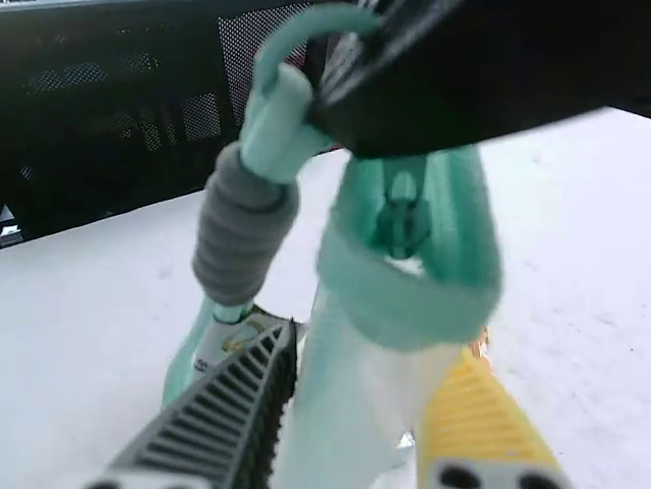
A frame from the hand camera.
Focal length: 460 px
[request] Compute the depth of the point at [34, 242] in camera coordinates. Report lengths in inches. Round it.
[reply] 17 in
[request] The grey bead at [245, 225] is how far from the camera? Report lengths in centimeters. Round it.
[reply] 10 cm
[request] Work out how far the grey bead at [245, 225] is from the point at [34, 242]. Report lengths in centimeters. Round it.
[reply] 43 cm
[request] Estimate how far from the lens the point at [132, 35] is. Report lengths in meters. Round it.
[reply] 0.46 m
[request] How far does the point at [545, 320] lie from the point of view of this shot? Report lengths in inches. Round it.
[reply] 13 in
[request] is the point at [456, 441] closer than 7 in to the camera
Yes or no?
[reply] yes
